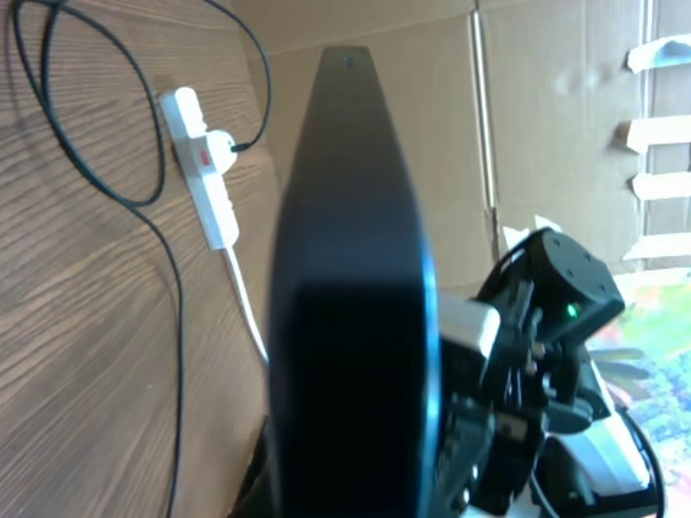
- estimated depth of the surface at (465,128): 92.4 centimetres
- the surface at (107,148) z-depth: 44.8 centimetres
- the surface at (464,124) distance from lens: 92.0 centimetres
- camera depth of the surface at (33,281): 34.0 centimetres
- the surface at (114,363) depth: 41.0 centimetres
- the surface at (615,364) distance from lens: 111.3 centimetres
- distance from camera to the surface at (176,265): 53.9 centimetres
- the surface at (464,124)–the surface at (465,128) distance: 0.9 centimetres
